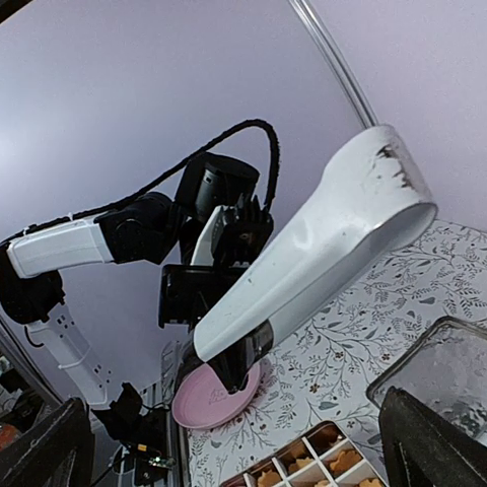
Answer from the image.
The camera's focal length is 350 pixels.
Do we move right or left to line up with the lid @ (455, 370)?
Right!
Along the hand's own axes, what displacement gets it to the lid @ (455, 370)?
301 millimetres right, 233 millimetres down and 206 millimetres forward
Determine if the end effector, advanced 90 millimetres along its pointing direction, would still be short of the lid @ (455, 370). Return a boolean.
true
